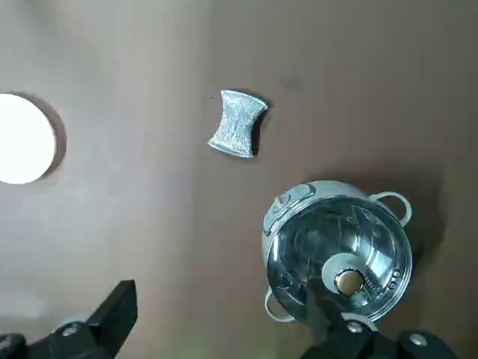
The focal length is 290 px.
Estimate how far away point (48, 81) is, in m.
0.58
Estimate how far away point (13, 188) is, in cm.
62.6
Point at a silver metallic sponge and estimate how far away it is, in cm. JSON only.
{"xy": [243, 108], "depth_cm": 56.4}
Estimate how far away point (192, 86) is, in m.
0.57
